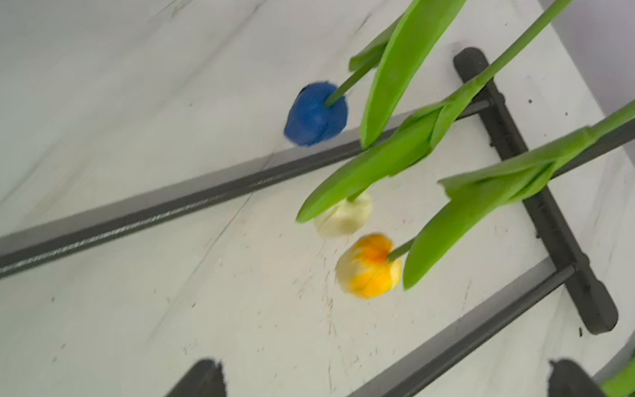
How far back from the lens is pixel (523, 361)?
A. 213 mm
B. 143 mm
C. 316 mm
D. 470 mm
D
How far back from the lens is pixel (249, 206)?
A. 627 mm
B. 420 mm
B
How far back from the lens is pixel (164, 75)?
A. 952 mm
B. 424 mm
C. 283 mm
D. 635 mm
B
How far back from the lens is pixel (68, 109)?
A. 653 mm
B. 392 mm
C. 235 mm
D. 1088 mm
B
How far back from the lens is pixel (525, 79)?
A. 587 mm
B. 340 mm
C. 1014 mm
A
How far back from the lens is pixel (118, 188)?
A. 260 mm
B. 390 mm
B
